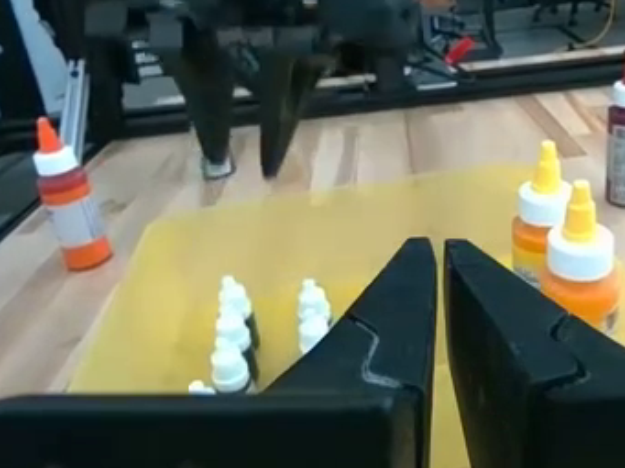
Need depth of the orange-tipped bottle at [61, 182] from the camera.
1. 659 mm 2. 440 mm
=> 2
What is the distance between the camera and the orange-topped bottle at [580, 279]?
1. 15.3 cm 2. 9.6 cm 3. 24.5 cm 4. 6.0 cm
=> 3
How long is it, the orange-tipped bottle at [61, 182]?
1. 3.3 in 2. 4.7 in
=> 2
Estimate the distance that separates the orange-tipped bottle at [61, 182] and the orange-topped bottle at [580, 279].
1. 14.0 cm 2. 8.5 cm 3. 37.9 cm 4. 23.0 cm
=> 3
